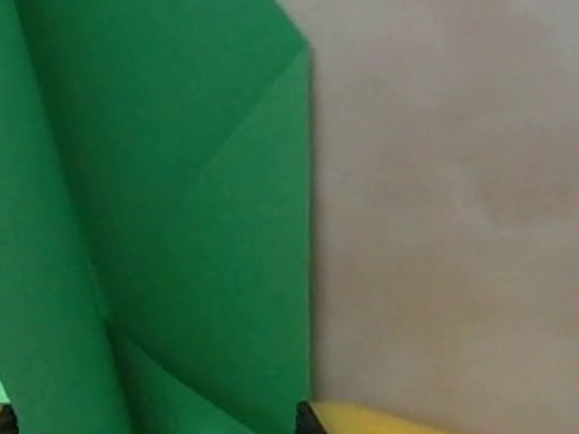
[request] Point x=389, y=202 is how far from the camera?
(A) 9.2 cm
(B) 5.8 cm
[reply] A
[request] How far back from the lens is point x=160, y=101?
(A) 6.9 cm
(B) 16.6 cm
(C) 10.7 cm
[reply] C
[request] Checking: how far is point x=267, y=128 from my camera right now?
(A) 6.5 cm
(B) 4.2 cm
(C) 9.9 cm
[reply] C
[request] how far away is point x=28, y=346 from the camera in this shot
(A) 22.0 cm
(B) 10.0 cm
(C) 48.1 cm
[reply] B
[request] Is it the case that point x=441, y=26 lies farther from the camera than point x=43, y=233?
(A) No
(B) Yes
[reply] A
